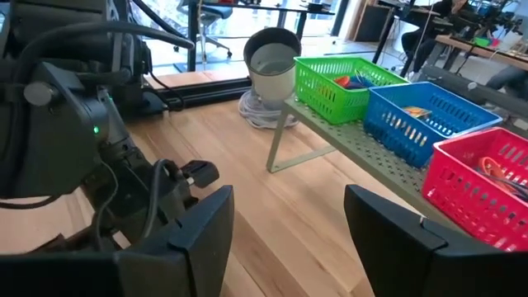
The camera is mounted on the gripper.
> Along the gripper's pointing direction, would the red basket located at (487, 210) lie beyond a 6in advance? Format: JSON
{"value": false}
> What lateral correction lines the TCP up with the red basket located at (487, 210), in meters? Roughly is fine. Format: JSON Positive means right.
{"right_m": 0.17}
